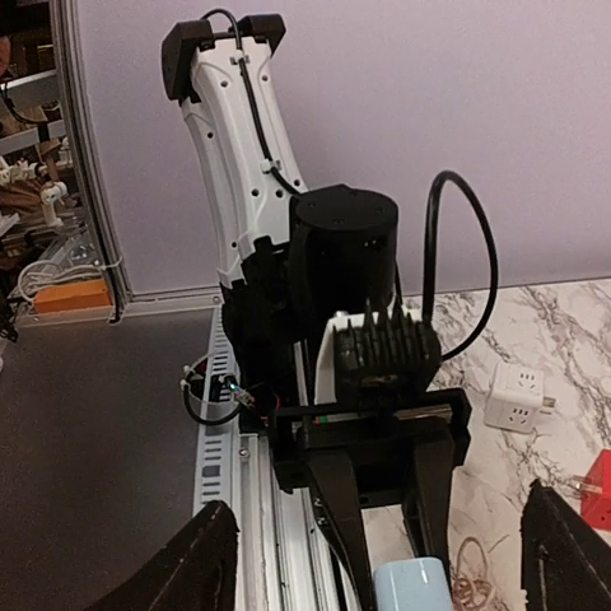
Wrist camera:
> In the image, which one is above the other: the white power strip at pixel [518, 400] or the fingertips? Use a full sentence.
The white power strip at pixel [518, 400] appears above the fingertips in the image.
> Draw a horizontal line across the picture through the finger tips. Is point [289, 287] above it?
Yes.
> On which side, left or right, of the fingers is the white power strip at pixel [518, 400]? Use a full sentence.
To center on the white power strip at pixel [518, 400], the arm must translate right.
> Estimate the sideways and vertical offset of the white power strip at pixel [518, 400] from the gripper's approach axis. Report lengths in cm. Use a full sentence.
To center the white power strip at pixel [518, 400] on the tool axis, the gripper moves 15.9 cm to the right and 19.6 cm down.
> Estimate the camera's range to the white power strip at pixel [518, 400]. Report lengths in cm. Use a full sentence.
The white power strip at pixel [518, 400] appears at a camera distance of 43.8 cm.
